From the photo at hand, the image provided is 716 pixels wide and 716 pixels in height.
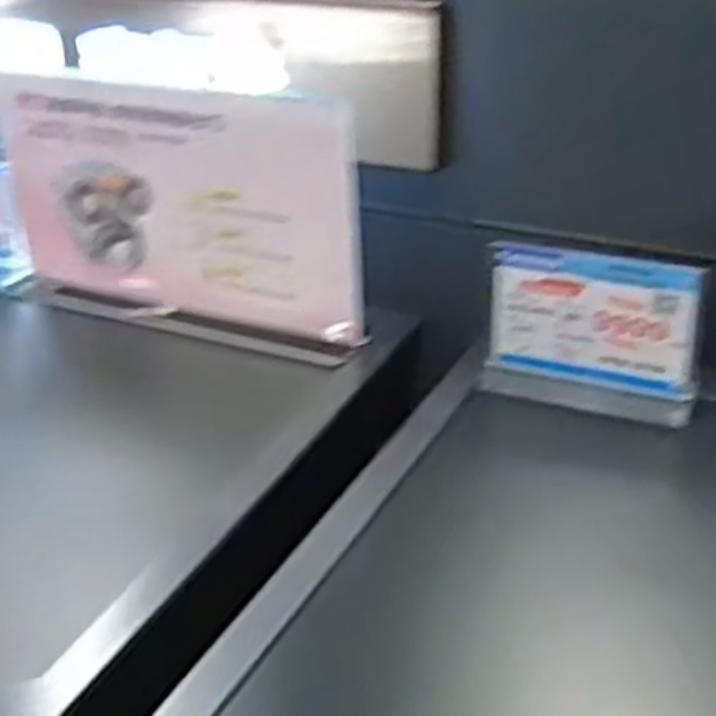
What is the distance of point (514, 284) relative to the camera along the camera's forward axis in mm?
784

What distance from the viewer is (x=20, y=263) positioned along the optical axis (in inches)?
39.96

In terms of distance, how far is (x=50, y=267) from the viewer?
992 mm

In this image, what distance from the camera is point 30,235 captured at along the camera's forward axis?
0.990 metres

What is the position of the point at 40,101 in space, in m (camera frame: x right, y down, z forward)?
(-0.278, -0.225, 0.905)

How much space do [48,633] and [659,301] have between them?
96.3cm

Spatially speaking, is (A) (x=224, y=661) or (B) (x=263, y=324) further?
(B) (x=263, y=324)

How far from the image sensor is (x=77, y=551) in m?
1.384

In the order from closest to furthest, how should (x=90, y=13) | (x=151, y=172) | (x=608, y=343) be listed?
(x=608, y=343) < (x=151, y=172) < (x=90, y=13)

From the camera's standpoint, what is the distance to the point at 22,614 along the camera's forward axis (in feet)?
4.510

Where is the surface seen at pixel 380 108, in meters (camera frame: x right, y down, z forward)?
(0.020, -0.222, 0.924)

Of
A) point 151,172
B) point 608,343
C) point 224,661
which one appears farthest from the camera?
point 151,172

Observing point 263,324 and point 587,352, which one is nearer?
point 587,352

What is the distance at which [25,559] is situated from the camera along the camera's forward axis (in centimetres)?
136.6

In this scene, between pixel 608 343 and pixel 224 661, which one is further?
pixel 608 343

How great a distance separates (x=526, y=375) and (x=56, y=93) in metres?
0.469

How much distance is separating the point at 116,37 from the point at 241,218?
29.2 cm

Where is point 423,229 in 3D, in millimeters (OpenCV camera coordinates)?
(62, -121, 982)

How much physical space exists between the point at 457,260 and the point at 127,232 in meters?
0.309

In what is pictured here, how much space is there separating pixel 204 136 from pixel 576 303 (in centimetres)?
33.1

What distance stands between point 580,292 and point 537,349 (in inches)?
2.50

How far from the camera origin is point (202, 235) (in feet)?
2.918

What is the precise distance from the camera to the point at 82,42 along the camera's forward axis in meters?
1.044
